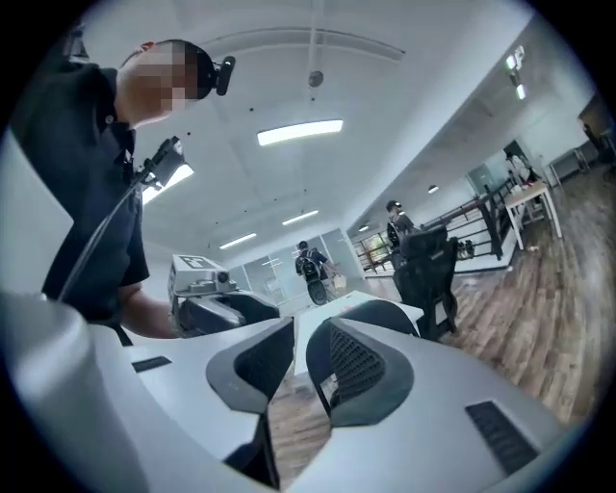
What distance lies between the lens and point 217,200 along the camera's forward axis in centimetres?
320.1

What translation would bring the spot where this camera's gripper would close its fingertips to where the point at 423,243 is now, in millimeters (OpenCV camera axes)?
(579, -59, 524)

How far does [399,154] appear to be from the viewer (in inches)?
87.91

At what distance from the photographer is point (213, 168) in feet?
7.637

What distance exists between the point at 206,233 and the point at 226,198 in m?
1.857

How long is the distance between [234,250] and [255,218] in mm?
1584

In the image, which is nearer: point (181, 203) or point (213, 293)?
point (213, 293)

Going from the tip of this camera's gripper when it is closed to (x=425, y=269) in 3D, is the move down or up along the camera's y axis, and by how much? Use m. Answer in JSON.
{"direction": "down", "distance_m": 0.091}

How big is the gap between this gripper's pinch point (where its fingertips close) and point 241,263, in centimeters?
567.5

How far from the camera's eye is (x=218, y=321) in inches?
5.15

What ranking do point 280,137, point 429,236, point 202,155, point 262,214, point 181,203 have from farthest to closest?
1. point 262,214
2. point 181,203
3. point 202,155
4. point 280,137
5. point 429,236

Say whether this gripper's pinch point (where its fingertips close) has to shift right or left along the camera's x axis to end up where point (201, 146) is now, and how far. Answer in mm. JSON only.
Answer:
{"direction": "left", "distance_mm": 1834}

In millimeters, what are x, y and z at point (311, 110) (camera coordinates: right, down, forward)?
(-1, -2342, 2002)

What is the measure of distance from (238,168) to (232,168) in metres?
0.122

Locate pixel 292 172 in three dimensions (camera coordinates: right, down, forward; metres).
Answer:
(-0.487, -1.808, 3.437)

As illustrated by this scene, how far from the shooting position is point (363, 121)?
2.446 metres

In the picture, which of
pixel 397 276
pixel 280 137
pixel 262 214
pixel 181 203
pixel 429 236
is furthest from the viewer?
pixel 262 214

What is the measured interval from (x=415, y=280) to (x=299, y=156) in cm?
328.6

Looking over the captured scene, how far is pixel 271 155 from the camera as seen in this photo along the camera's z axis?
269.7 cm

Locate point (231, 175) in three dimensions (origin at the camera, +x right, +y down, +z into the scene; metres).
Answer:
(-1.718, -1.476, 2.726)

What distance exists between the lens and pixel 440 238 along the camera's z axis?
608mm

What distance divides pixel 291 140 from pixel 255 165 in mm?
913

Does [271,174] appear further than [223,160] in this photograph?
Yes

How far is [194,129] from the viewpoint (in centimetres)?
148.8

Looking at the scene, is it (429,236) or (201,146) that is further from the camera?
(201,146)

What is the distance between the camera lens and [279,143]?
2.495 meters

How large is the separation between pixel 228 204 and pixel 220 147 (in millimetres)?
1750
